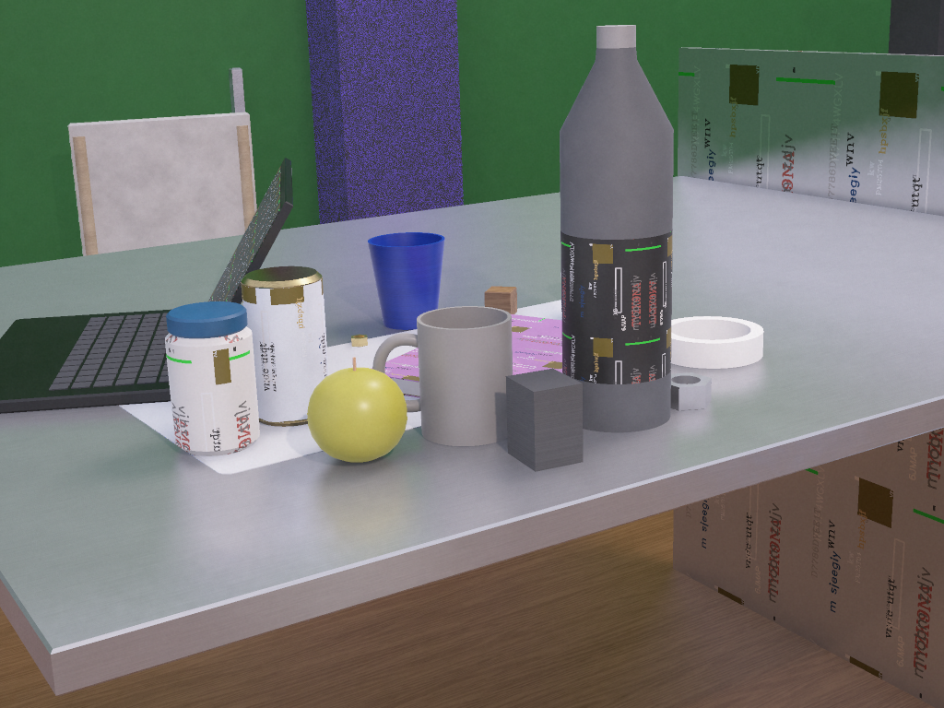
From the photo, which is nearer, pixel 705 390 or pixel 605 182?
pixel 605 182

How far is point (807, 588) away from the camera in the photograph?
225.6 cm

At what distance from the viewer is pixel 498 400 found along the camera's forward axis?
1002 millimetres

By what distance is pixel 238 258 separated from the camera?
129.7 centimetres

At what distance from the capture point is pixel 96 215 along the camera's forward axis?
304.6cm

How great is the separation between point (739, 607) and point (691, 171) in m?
0.809

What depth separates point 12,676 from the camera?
2.243 metres

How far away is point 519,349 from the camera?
1205 millimetres

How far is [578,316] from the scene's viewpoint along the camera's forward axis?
1012mm

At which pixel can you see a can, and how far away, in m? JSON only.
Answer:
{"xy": [286, 340], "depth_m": 1.038}

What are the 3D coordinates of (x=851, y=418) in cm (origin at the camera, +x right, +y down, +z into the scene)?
(30.5, 5.2, 103.9)

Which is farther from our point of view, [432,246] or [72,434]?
[432,246]

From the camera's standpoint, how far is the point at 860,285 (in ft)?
4.856

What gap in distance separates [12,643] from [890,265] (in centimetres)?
168.1

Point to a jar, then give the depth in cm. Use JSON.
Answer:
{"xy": [212, 378], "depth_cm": 97.7}

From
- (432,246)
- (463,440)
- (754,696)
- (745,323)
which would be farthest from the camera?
(754,696)

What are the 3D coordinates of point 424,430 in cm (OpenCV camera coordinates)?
(-3.8, 6.0, 102.2)

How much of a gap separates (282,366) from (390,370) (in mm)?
137

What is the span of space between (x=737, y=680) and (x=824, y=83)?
982 mm
